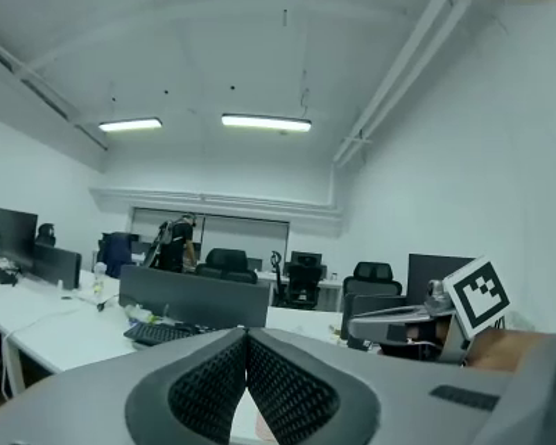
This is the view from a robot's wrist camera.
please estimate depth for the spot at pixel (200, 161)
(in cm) That's 396.5 centimetres.
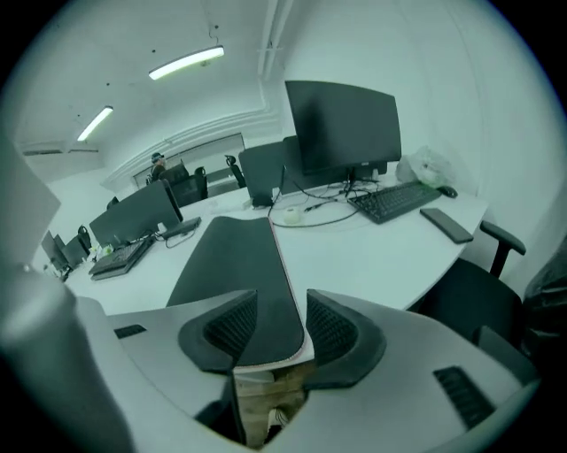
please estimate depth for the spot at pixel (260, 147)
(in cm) That's 50.0 centimetres.
